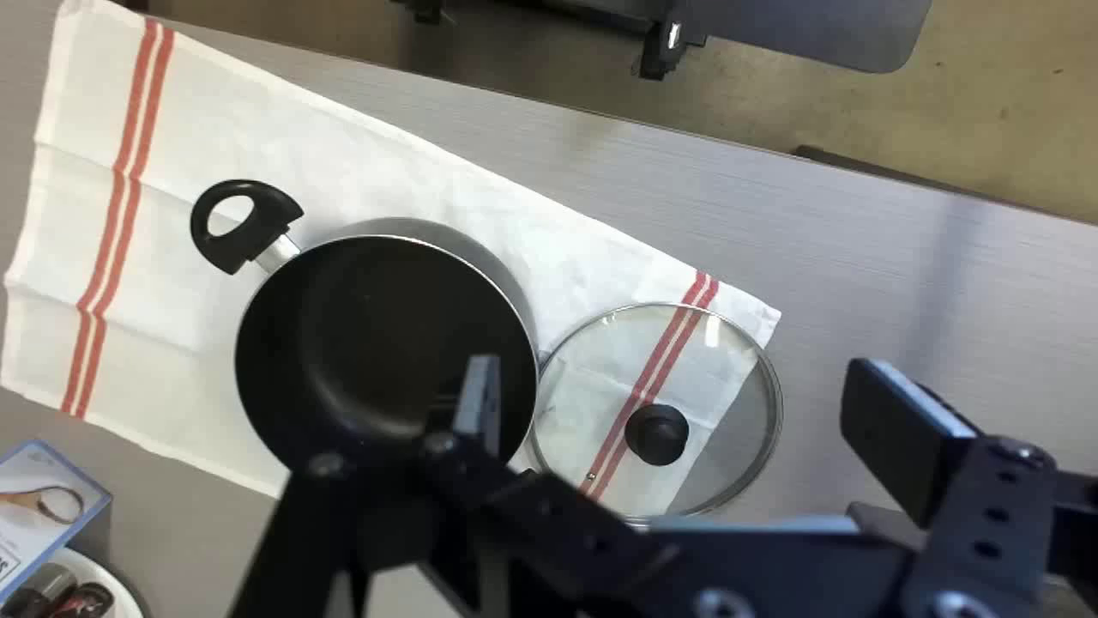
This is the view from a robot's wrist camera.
Which side of the photo, bottom or top, should a crop start from so that the pot handle disappears before the dark round knob?

top

A person stands in front of the camera, facing it. Which of their hands, left or right, is farther from the pot handle?

left

When the pot handle is spotted after the dark round knob during a straight side-to-side glance across the photo, toward which side, left or right, is the glance moving?

left

Working up from the photo's lower edge, would the dark round knob be met sooner than the pot handle?

yes

